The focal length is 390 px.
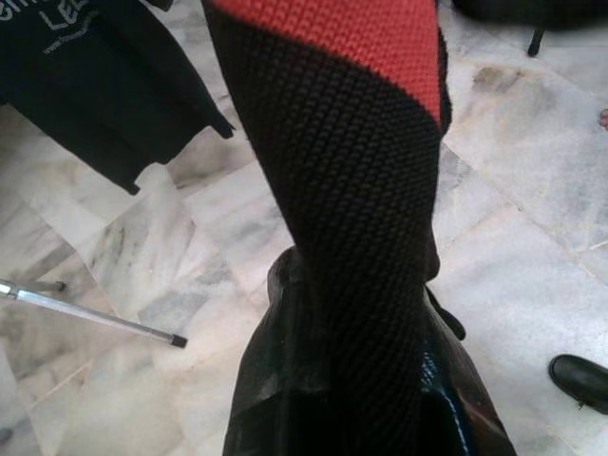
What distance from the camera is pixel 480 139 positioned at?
91.4 centimetres

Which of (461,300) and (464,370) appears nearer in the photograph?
(464,370)

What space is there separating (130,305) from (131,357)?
0.131 metres

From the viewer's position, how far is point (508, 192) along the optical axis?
843 mm

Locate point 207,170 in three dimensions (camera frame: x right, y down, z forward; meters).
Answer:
(-0.282, -0.161, 1.092)

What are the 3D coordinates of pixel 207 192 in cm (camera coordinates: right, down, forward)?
(-27.4, -9.7, 106.1)

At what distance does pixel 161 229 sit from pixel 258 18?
1079 mm

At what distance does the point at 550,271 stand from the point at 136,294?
3.114 feet

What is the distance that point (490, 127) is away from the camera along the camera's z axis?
3.015 feet

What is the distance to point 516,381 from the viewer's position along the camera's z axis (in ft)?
2.247

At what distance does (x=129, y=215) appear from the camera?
1114 mm

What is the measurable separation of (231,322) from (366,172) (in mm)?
887

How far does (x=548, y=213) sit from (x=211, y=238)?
772mm

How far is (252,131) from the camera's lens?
61 millimetres

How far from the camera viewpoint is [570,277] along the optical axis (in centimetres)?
73.7

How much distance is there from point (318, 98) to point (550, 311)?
82.1 centimetres

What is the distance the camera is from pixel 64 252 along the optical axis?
1130mm

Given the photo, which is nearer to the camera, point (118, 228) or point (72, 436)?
point (72, 436)

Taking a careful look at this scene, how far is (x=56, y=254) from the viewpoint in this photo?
1.137 metres

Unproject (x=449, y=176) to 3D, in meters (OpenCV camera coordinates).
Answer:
(0.326, -0.119, 0.894)

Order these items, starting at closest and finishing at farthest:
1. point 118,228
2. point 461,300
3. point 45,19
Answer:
point 45,19 < point 461,300 < point 118,228

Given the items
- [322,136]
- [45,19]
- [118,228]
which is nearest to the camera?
[322,136]

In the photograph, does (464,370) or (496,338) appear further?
(496,338)
